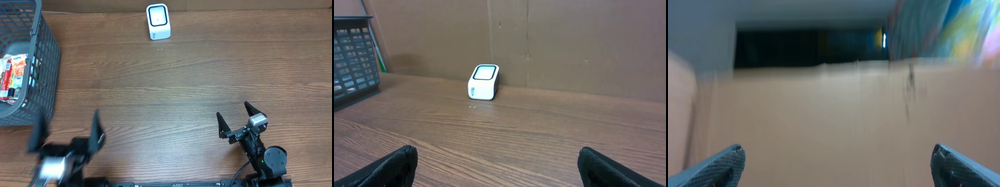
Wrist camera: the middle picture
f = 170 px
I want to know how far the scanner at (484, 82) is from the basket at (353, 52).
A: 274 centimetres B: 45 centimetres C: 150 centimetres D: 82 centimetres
B
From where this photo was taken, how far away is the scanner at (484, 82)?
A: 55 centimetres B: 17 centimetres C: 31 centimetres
A
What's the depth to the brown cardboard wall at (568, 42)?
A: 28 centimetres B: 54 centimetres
B
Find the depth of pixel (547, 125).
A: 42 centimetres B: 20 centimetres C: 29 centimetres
A
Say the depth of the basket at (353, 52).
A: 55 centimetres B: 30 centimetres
A
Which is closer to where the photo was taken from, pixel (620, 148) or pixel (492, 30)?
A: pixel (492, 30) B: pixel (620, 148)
B
